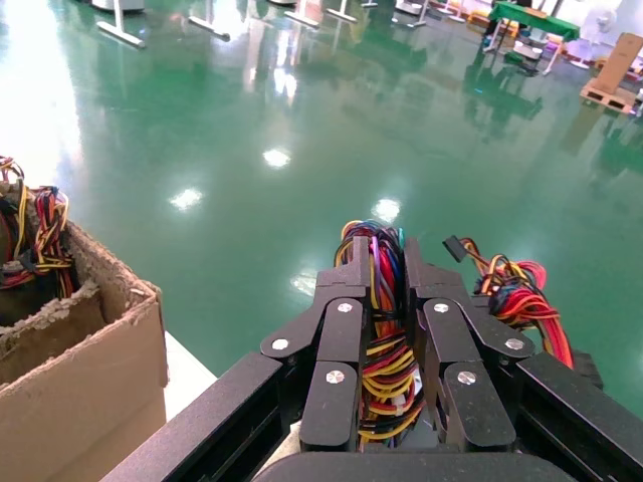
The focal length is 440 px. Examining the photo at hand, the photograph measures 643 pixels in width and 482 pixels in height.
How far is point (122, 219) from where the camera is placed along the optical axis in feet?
6.015

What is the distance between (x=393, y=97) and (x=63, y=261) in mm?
3424

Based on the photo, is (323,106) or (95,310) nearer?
(95,310)

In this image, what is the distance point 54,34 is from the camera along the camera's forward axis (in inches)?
121.61

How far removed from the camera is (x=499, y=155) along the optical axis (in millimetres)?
3145

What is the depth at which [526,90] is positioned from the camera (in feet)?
15.104

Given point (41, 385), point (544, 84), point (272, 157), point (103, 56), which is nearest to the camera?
point (41, 385)

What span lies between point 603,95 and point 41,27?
5.538m

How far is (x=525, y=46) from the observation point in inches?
217.75

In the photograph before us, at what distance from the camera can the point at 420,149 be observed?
2921 mm

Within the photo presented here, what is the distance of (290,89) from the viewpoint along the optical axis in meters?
3.225

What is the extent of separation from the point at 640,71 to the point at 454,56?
265.4 cm

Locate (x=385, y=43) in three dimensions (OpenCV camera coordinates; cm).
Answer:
(70.4, -216.1, 476.4)

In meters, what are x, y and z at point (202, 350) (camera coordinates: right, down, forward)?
(-0.379, 0.354, 1.438)

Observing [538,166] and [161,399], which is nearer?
[161,399]

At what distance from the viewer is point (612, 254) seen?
241.6cm

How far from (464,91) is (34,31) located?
11.197 ft

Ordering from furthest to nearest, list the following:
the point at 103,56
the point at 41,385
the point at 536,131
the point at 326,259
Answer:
1. the point at 536,131
2. the point at 103,56
3. the point at 326,259
4. the point at 41,385

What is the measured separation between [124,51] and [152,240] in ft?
6.570

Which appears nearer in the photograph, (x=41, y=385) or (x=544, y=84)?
(x=41, y=385)

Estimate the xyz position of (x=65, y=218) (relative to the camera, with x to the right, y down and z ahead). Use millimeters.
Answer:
(-255, -22, 458)

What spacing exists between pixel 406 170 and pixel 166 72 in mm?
1731

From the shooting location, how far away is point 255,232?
1936 mm
